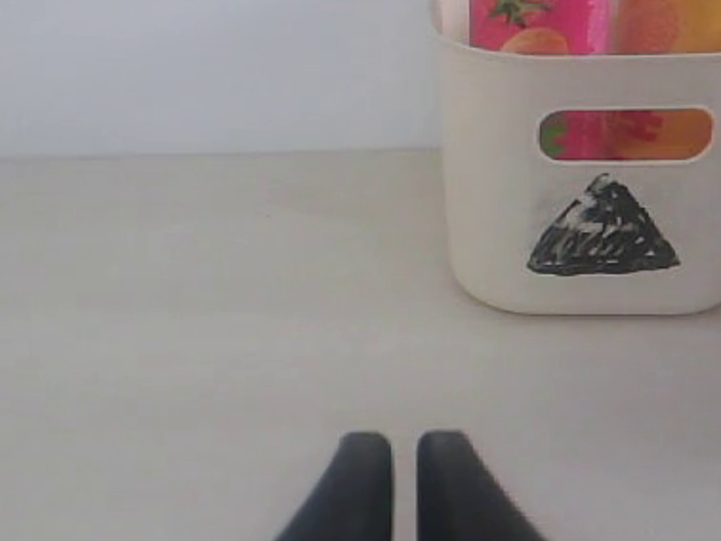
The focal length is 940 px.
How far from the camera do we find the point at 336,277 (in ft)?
1.768

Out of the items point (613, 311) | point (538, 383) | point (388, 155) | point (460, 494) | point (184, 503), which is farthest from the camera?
point (388, 155)

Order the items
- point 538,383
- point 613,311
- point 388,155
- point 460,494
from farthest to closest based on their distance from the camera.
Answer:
1. point 388,155
2. point 613,311
3. point 538,383
4. point 460,494

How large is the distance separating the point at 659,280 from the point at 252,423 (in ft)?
0.694

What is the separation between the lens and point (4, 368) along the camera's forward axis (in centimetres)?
47.7

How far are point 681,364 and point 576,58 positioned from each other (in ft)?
0.519

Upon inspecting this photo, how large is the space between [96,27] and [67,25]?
19 mm

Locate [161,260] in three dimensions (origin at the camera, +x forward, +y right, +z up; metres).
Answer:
(0.565, -0.118, 0.006)

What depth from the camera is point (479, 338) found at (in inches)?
18.72

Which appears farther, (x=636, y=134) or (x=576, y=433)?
(x=636, y=134)

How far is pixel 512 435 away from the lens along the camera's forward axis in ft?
1.339

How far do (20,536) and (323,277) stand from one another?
0.222 metres

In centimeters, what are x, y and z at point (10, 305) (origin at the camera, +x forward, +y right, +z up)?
(52.8, -19.1, -1.9)

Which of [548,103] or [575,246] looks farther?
[575,246]

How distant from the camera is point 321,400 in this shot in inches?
17.22

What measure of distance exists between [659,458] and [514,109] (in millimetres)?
164

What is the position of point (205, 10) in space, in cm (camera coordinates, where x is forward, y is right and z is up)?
(65.0, -10.5, 17.7)

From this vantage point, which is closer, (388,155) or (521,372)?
(521,372)

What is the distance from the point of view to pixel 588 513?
1.200 ft

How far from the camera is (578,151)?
0.443 m

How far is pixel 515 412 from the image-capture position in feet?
1.386

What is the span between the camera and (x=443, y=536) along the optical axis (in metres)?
0.090

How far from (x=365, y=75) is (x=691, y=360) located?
326 millimetres
